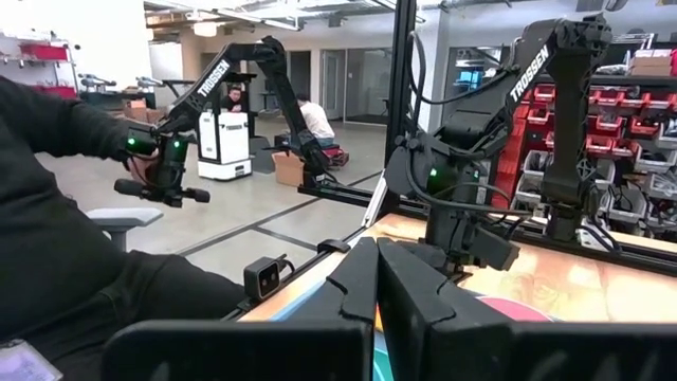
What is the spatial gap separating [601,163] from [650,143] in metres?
0.20

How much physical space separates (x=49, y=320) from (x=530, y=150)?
2.24 m

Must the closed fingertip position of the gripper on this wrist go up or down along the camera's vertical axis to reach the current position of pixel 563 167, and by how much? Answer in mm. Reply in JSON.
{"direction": "up", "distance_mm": 60}

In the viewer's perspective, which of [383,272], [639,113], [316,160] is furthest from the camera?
[639,113]

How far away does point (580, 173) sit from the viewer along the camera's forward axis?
590 mm

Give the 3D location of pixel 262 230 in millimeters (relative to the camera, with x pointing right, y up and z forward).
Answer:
(-542, -273, 2403)

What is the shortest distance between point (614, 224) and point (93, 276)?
2.17m

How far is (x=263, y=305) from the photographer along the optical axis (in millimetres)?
448

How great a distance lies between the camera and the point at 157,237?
222.5 cm

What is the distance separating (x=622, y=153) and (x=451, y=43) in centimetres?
313.1

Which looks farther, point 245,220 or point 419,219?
point 245,220

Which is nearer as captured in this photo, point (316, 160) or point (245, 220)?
point (316, 160)

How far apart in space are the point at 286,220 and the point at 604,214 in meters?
1.94

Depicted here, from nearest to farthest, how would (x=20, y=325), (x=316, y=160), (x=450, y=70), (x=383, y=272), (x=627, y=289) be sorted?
(x=383, y=272) → (x=20, y=325) → (x=627, y=289) → (x=316, y=160) → (x=450, y=70)

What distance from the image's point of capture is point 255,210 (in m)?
2.75

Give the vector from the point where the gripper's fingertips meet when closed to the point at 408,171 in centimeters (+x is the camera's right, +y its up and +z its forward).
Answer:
(6.8, 4.1, 28.0)

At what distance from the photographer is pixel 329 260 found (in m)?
0.56

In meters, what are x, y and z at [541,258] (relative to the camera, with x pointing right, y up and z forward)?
(0.355, -0.119, 0.598)

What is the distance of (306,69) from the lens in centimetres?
472.3

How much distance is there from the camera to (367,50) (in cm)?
450.3

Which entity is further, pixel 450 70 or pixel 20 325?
pixel 450 70

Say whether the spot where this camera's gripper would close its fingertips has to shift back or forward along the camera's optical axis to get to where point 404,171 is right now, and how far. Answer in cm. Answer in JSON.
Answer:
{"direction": "forward", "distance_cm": 28.8}

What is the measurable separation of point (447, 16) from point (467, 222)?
457.4cm

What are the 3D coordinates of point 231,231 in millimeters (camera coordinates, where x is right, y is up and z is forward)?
(-753, -276, 2364)

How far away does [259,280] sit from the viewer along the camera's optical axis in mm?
443

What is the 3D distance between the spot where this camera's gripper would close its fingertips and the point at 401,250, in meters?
0.02

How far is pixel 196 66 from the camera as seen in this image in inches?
188.23
